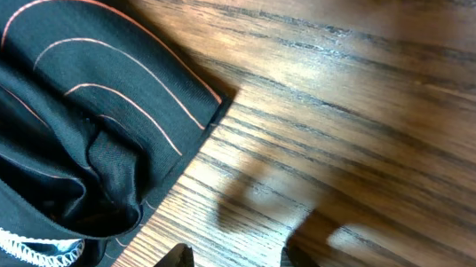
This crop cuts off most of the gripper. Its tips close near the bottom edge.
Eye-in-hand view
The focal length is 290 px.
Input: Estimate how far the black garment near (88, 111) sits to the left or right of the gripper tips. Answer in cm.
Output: 4.8 cm left.
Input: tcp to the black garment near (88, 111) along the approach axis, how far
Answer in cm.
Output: Approx. 1.9 cm.
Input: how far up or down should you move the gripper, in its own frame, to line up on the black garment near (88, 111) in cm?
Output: 4.5 cm up.
